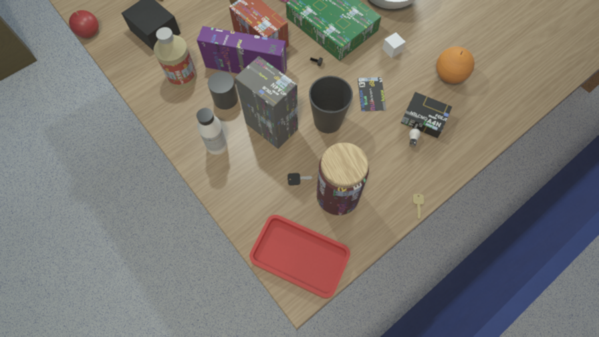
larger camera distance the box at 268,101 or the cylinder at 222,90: cylinder
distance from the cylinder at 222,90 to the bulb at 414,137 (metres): 0.399
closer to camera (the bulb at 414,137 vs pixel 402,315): bulb at 414,137
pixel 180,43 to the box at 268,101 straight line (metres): 0.261
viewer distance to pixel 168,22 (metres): 0.944
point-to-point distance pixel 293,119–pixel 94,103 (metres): 1.288
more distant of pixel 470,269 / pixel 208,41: pixel 470,269
